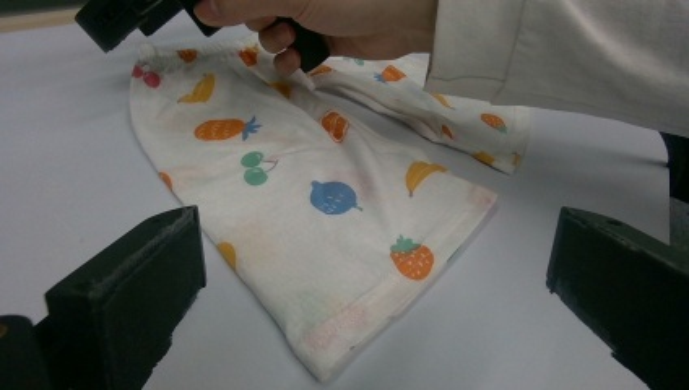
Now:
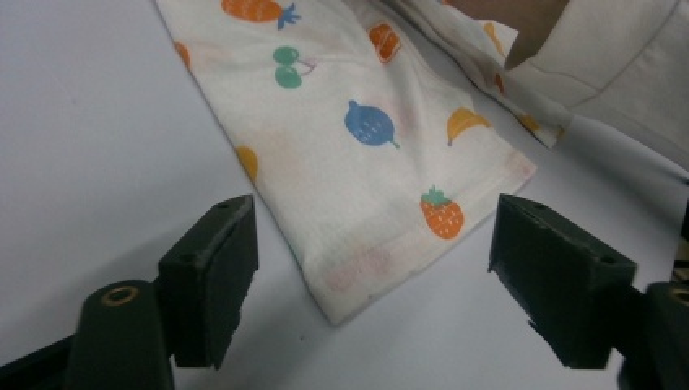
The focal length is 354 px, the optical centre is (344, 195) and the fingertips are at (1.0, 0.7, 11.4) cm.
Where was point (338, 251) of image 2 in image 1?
[317, 313]
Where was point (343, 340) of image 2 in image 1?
out of view
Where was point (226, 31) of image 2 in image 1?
[200, 153]
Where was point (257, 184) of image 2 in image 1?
[238, 271]
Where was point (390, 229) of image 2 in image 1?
[365, 283]
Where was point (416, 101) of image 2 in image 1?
[371, 167]
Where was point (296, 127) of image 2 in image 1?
[267, 215]
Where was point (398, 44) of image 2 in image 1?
[347, 125]
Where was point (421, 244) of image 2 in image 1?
[396, 290]
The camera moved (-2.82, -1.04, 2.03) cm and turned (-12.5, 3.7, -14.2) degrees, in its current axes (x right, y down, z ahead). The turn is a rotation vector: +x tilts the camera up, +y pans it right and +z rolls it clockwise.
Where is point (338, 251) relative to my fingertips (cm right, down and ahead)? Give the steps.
Match in image 1: (317, 313)
Lens distortion: small
Without the rotation = (317, 313) rotated by (12.5, -3.7, 14.2) degrees = (278, 221)
Disparity in x = 278 - 338 = -60 px
Pixels from centre = 278 - 344 = -66 px
Depth = (focal length * move right - pixels from centre * move ahead) / disparity = (354 * (-2.82) - (-66) * 2.03) / (-60) = (-998.28 - (-133.98)) / (-60) = -864.3 / (-60) = 14.4 cm
Right of the camera = (x - centre x) * depth / focal length = (338 - 344) * 14.4 / 354 = -0.2 cm
Down from the camera = (y - centre y) * depth / focal length = (251 - 195) * 14.4 / 354 = 2.3 cm
Offset = (right, down, depth) - fingertips = (-0.2, 2.3, 14.4) - (1.0, 0.7, 11.4) = (-1.2, 1.6, 3.0) cm
Would the fingertips close on that exact spot? no
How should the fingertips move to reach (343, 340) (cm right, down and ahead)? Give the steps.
Match in image 1: out of view, so can't triangulate
Depth: about 12.9 cm
Right of the camera = (x - centre x) * depth / focal length = (343 - 344) * 12.9 / 354 = 0.0 cm
Down from the camera = (y - centre y) * depth / focal length = (340 - 195) * 12.9 / 354 = 5.3 cm
Offset = (right, down, depth) - fingertips = (0.0, 5.3, 12.9) - (1.0, 0.7, 11.4) = (-1.0, 4.6, 1.5) cm
Would the fingertips close on that exact spot? no
